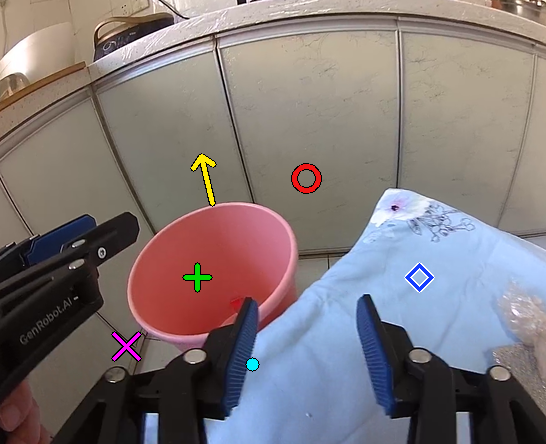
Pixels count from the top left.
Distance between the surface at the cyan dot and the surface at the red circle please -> about 56 cm
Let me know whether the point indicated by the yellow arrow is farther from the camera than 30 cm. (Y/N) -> Y
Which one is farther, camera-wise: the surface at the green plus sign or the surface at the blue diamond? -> the surface at the green plus sign
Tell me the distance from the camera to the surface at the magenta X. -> about 69 cm
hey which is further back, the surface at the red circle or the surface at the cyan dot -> the surface at the red circle
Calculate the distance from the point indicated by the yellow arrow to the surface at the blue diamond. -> about 61 cm
